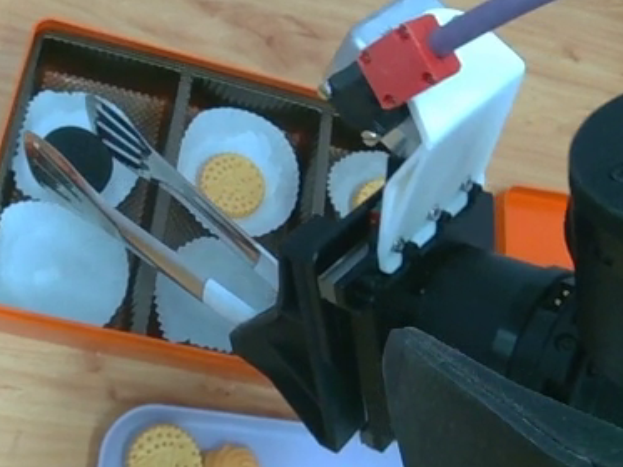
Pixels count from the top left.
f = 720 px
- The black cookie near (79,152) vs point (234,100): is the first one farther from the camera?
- No
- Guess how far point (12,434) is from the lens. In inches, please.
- 16.3 in
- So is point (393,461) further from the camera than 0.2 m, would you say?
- Yes
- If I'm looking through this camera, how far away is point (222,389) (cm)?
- 47.4 cm
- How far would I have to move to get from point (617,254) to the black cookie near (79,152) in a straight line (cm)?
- 35.3 cm
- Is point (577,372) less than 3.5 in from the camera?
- No
